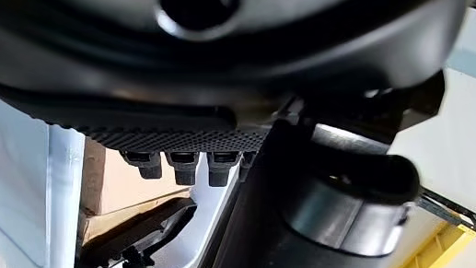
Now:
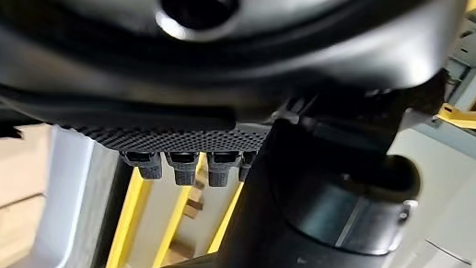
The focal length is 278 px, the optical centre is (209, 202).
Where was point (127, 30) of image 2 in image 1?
on the gripper
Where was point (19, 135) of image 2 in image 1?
hidden
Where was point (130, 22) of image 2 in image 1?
on the gripper
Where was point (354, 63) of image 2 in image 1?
on the gripper
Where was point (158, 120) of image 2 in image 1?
on the gripper
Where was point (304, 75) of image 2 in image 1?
on the gripper
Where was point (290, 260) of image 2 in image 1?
on the gripper
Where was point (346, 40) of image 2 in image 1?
on the gripper
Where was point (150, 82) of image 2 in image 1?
on the gripper
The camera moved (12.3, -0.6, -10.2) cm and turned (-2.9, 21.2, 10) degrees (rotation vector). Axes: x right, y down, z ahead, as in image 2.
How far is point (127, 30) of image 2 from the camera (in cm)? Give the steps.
In image 1: it moves with the camera, so can't triangulate
Depth by eye ≈ 4.5 cm
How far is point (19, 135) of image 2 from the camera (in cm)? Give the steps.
In image 1: hidden, so can't triangulate
Depth by eye ≈ 50.5 cm
